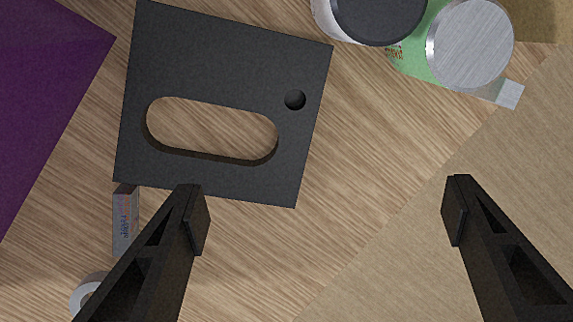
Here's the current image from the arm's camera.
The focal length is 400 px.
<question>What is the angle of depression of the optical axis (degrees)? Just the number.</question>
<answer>71</answer>
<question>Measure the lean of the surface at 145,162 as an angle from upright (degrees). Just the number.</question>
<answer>90</answer>
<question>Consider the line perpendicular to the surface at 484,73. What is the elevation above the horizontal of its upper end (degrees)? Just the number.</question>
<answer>90</answer>
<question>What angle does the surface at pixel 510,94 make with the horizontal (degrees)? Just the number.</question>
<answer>0</answer>
